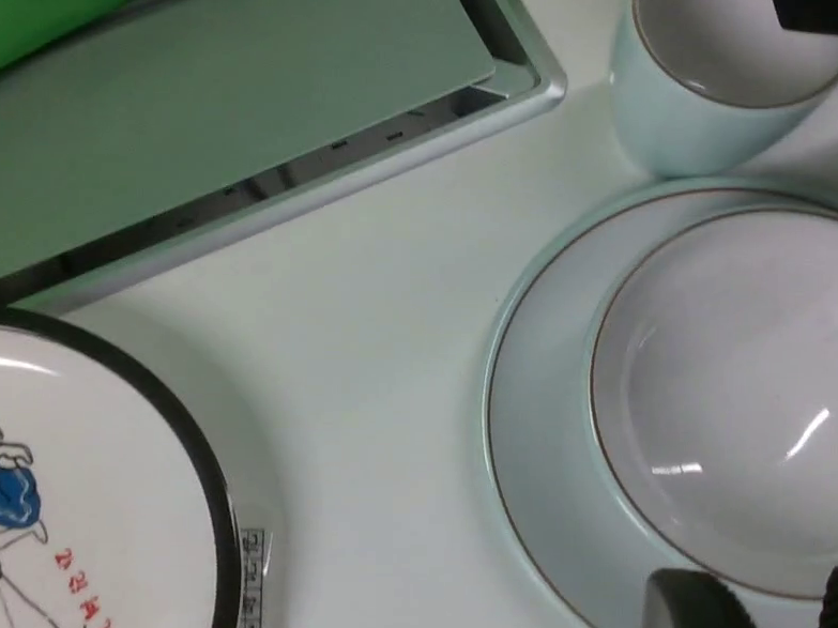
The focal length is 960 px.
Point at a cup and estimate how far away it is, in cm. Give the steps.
Pixel: (722, 78)
Edges: (611, 88), (832, 88)
Apparent span = 832 - 611 = 221 px
Physical span: about 7.4 cm
Depth = focal length * physical span / apparent span = 960 * 7.4 / 221 = 32.1 cm
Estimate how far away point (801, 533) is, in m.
0.33
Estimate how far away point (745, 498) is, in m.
0.33
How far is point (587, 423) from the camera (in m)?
0.29
